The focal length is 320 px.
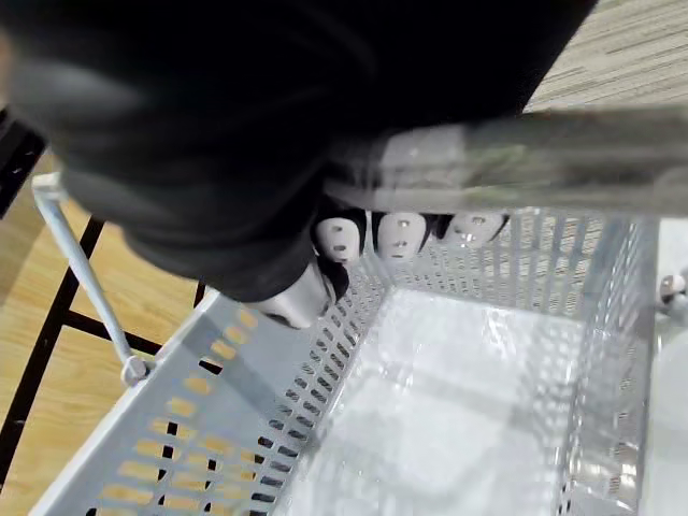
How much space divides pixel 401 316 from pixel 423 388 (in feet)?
0.273

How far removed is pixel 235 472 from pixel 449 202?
281 mm

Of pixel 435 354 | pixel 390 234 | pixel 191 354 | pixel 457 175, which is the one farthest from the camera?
pixel 435 354

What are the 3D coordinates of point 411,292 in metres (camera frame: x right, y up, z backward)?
(0.089, -0.027, -0.385)

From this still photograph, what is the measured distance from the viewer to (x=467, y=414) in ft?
0.977

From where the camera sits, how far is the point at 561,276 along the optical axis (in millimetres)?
266

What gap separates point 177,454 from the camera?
0.212 metres

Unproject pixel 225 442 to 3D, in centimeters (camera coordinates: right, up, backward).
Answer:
(-8.4, -13.0, -24.5)

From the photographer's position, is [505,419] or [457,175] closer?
[457,175]

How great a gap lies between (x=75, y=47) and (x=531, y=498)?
0.360m

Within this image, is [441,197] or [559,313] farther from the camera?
[559,313]

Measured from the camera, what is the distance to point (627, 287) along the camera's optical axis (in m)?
0.185

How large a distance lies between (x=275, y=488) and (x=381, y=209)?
32.2cm

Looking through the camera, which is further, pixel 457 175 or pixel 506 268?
pixel 506 268

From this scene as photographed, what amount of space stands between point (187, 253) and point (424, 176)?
48 mm

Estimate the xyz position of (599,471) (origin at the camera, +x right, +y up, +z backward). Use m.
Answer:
(0.137, -0.105, -0.167)

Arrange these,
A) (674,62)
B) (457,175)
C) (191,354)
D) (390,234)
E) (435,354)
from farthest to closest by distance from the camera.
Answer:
(674,62)
(435,354)
(191,354)
(390,234)
(457,175)

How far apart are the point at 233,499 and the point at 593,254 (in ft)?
1.086

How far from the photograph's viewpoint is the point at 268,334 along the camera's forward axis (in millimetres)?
272

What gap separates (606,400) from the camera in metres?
0.177

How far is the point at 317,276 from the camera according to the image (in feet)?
0.312

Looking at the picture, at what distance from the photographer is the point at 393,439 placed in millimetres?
303

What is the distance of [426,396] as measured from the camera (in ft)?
1.040
